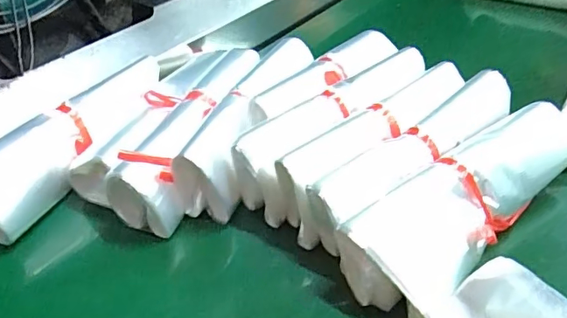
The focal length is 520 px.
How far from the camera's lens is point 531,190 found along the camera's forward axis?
0.376m

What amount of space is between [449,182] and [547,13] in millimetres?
443

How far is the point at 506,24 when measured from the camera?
0.707 m

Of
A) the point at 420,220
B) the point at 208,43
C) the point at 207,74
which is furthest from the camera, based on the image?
the point at 208,43

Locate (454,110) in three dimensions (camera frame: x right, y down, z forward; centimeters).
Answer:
(13.8, -3.9, 41.9)

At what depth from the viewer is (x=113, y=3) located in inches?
22.25

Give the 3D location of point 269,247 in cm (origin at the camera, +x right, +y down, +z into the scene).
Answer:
(-1.1, 6.6, 38.7)

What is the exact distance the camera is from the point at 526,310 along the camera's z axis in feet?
0.905

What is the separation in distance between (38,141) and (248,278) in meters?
0.204

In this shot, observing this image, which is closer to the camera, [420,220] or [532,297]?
[532,297]

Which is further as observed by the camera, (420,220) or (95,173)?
(95,173)

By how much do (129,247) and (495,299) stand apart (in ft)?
0.859

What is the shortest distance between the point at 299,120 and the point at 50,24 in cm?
28.6

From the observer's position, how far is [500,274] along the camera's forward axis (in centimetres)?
28.5

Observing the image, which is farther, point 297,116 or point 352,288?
point 297,116

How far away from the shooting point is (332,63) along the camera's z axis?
47.8 centimetres

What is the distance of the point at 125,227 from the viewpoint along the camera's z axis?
1.355ft

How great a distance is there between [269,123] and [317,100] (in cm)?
4.9

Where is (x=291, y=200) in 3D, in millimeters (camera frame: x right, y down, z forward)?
(6, 31, 388)

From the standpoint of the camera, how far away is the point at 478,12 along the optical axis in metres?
0.727

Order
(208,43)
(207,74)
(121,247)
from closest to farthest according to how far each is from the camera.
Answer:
(121,247)
(207,74)
(208,43)

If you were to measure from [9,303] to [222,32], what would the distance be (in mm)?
350

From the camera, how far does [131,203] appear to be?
39.0cm
